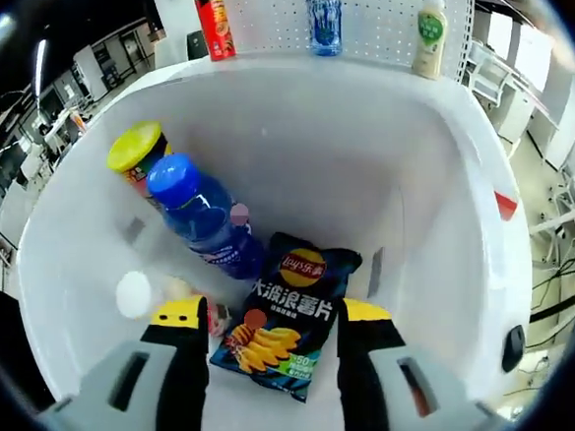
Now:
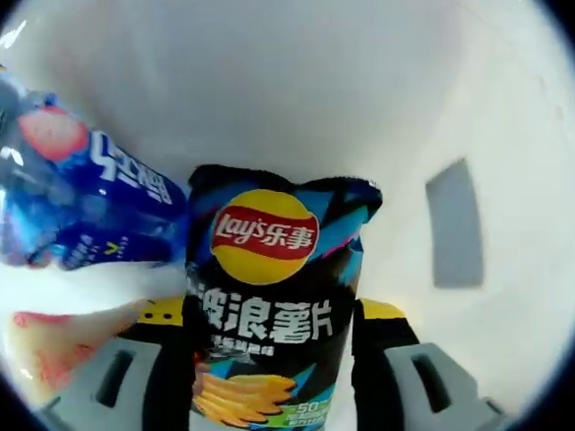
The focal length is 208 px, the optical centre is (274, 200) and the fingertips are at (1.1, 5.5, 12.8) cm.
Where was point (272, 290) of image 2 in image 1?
[301, 289]
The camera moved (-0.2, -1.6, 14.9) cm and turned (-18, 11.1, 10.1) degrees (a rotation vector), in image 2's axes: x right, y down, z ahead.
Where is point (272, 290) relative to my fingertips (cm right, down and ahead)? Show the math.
Match in image 1: (301, 289)
Lens distortion: too large to triangulate
Depth: about 8.6 cm
Right of the camera: about -0.1 cm
Down from the camera: about 4.0 cm
From the fingertips = (right, down, depth) - fingertips = (-0.1, 4.0, 8.6) - (1.1, 5.5, 12.8) = (-1.2, -1.5, -4.2) cm
Between the fingers? maybe
